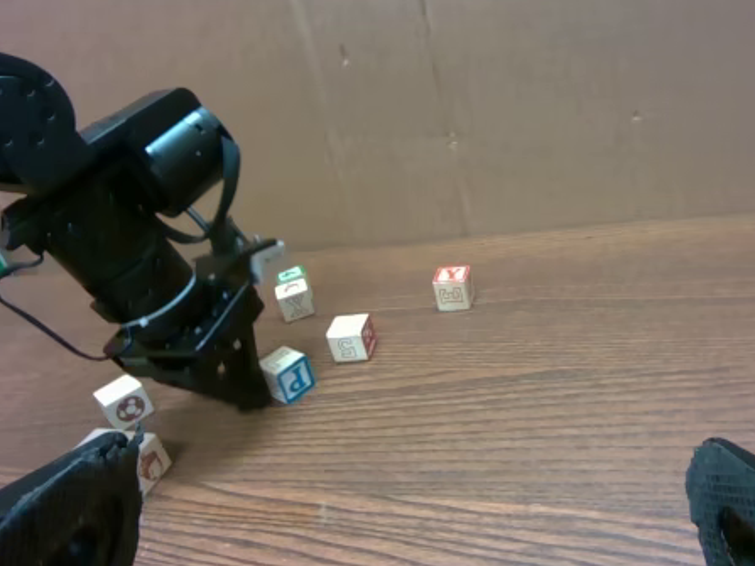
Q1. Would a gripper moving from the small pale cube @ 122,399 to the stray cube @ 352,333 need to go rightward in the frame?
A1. Yes.

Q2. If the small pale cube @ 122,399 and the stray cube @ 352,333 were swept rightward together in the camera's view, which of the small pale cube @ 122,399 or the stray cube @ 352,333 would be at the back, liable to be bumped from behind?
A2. The small pale cube.

